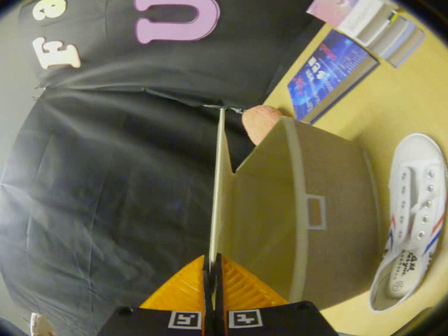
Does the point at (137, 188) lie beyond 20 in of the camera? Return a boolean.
true
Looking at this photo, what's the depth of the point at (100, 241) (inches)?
23.6
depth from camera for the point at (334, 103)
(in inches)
13.7
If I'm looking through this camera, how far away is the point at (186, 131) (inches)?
32.5
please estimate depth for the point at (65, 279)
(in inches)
19.2
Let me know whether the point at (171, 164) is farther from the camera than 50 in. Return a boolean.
false
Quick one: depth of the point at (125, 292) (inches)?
21.3
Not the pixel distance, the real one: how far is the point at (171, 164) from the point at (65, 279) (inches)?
30.7
